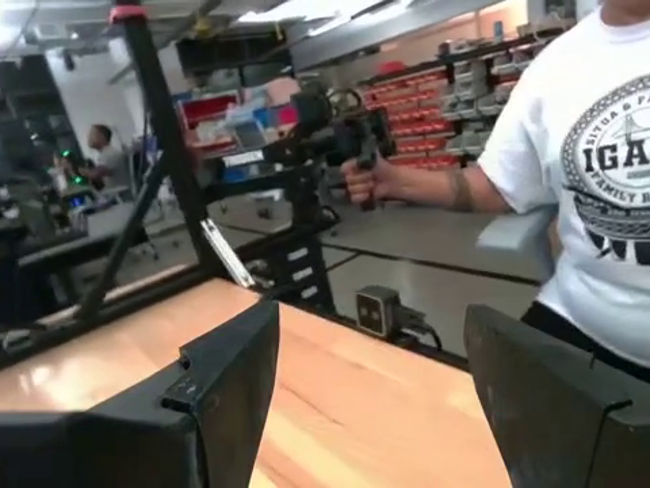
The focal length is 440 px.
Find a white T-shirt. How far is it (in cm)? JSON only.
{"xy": [635, 95], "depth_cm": 56.8}
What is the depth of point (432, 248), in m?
2.90
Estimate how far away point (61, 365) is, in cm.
59.6
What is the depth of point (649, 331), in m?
0.64
